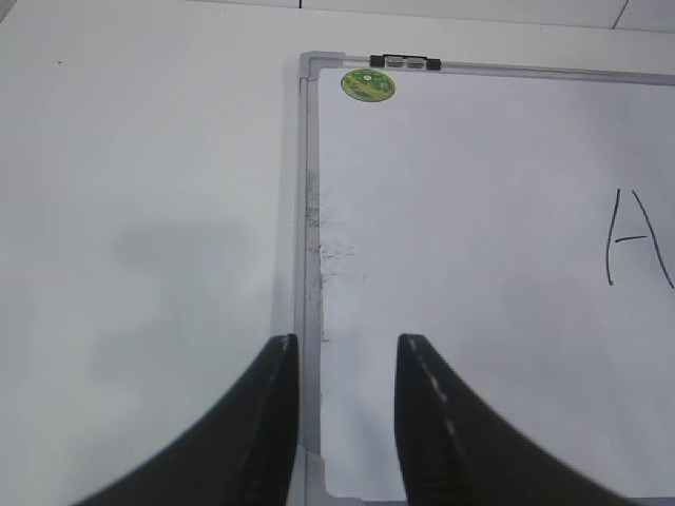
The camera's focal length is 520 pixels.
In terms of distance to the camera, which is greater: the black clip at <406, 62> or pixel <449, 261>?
black clip at <406, 62>
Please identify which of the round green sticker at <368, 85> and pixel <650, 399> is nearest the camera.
pixel <650, 399>
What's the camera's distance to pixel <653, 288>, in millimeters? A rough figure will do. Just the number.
376
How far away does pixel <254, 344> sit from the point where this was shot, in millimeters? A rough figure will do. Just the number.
320
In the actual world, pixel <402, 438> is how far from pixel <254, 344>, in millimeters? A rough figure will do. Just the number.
222
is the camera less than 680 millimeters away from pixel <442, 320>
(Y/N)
Y
